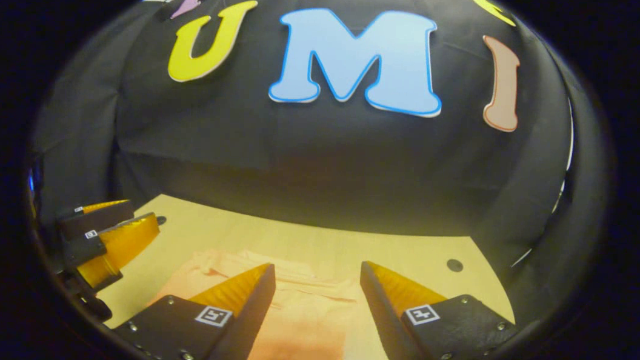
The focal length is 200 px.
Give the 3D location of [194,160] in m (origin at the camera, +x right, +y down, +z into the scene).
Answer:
(-0.343, -0.065, 0.450)

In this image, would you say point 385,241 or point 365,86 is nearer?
point 365,86

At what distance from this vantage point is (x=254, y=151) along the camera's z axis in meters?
0.42

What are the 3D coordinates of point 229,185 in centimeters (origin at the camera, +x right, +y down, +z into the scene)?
(-23.9, 1.6, 47.3)

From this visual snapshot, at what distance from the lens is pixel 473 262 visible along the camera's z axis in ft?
1.17

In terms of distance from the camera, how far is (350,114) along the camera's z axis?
355 mm

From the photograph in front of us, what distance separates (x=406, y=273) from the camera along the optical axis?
354 mm

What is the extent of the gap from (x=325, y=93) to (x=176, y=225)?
1.736 ft

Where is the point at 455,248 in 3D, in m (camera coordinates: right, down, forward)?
(0.391, 0.217, 0.423)

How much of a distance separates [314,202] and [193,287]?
1.149 ft

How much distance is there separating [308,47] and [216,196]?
49.2cm

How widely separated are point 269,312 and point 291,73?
0.51m

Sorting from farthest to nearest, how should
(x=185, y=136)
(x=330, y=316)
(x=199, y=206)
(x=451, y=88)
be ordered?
1. (x=199, y=206)
2. (x=185, y=136)
3. (x=451, y=88)
4. (x=330, y=316)

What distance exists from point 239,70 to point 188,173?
1.172 feet

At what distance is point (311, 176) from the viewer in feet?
1.41

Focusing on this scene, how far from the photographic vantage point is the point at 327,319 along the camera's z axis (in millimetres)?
244

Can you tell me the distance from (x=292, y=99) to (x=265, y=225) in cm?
35.8

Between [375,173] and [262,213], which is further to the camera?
[262,213]

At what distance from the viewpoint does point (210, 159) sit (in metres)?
0.44

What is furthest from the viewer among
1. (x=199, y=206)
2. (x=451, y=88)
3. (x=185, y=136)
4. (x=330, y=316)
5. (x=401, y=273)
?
(x=199, y=206)

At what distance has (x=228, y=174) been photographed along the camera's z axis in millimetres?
455

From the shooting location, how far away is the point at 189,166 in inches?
18.21

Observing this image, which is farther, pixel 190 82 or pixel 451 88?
pixel 190 82
